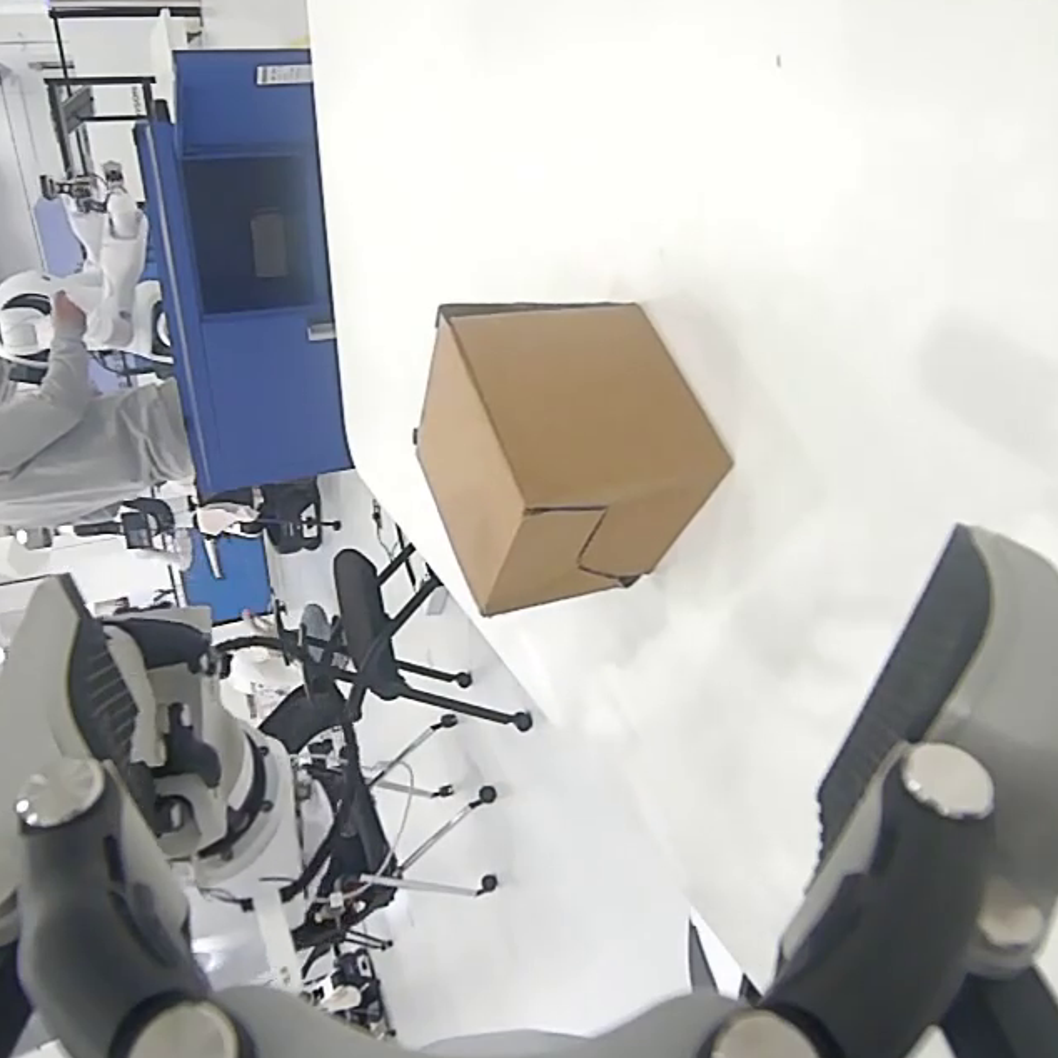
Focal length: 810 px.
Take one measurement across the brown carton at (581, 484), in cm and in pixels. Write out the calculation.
Physical size ≈ 11.2 cm
Edges: (540, 304), (605, 589)
Apparent size = √((605 - 540)² + (589 - 304)²) = 292 px
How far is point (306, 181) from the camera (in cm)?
134.6
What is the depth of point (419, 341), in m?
0.55
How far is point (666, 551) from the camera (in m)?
0.32
